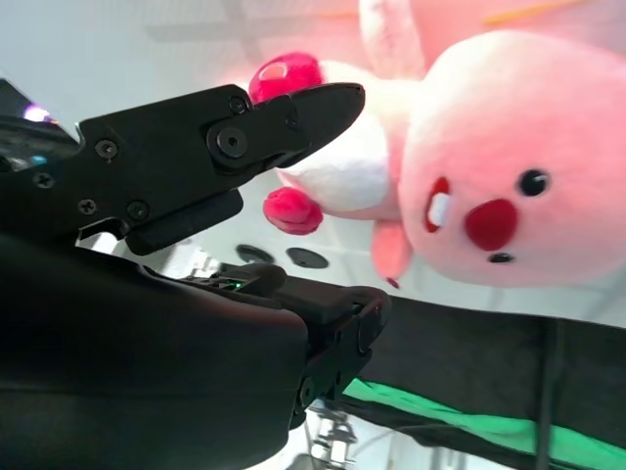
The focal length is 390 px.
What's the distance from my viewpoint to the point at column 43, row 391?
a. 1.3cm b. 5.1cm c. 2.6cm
b
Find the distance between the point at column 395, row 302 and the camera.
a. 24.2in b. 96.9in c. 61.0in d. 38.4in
d
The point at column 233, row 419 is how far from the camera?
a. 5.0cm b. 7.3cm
b
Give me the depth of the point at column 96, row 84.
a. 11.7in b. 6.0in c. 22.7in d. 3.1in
a
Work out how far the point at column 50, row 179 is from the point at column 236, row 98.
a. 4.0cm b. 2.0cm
a
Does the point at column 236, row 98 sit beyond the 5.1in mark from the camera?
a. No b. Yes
a
